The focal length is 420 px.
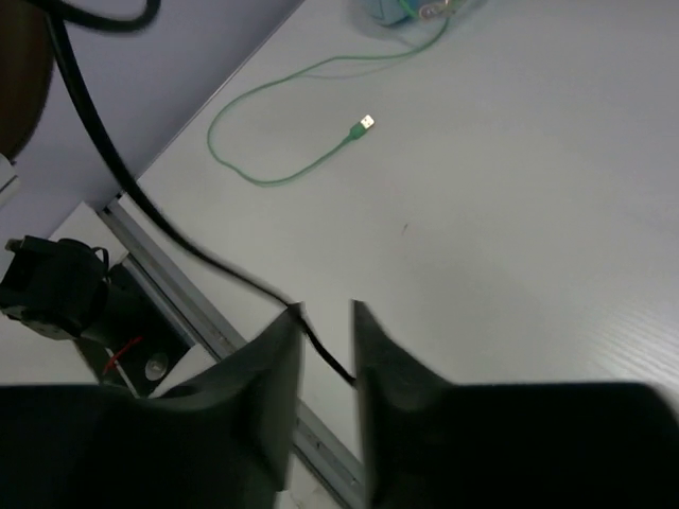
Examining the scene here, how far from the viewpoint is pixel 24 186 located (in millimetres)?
604

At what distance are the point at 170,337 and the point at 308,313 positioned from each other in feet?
0.553

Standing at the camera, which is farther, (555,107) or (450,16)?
(450,16)

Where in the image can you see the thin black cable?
(238, 278)

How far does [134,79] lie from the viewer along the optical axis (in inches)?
25.01

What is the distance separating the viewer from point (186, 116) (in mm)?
714

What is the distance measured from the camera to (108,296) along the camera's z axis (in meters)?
0.441

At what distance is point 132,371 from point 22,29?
411mm

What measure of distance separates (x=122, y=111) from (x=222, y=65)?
0.185 meters

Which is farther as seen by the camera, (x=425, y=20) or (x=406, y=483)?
(x=425, y=20)

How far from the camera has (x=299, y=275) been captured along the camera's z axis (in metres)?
0.436

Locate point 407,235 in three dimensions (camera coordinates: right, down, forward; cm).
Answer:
(6.4, -2.1, 40.6)

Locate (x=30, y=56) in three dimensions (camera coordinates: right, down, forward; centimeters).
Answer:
(-9.4, -6.1, 12.6)

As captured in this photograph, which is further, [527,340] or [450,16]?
[450,16]

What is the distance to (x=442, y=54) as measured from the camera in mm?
499

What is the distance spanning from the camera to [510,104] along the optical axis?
0.427 m

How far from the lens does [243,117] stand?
1.976 feet

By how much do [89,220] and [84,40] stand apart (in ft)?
0.827
